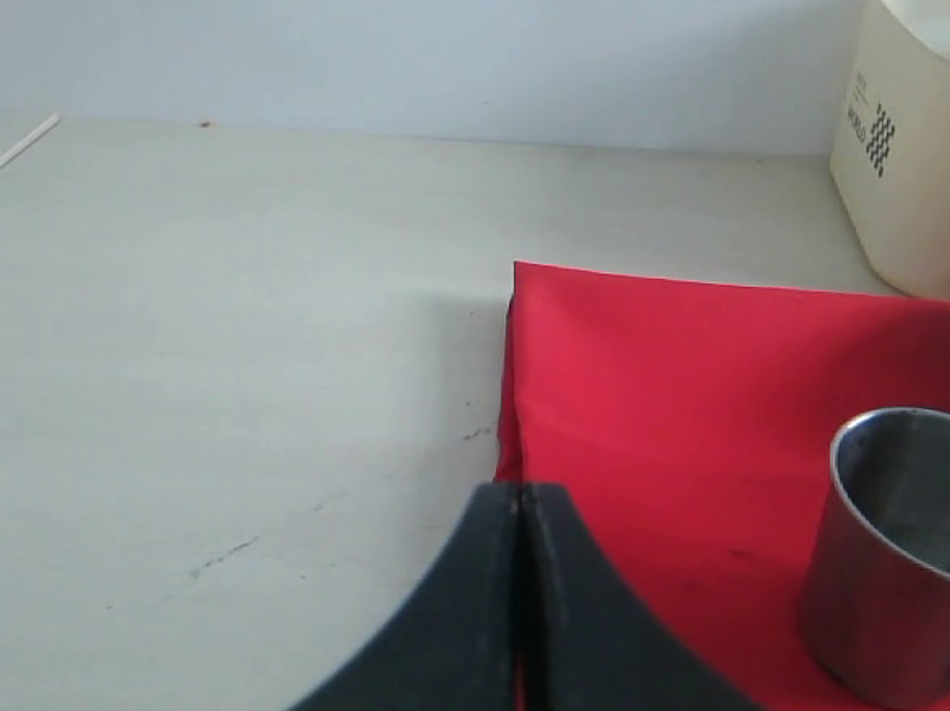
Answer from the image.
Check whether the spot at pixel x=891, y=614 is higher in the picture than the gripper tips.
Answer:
No.
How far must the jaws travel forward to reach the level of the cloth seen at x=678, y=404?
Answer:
About 25.0 cm.
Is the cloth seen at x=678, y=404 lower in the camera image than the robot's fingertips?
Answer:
No.
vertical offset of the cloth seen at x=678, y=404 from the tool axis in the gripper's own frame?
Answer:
9.9 cm down.
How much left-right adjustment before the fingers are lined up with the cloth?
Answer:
7.7 cm right.
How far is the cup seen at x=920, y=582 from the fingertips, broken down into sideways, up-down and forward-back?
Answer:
11.5 cm right, 7.8 cm down, 9.1 cm forward.
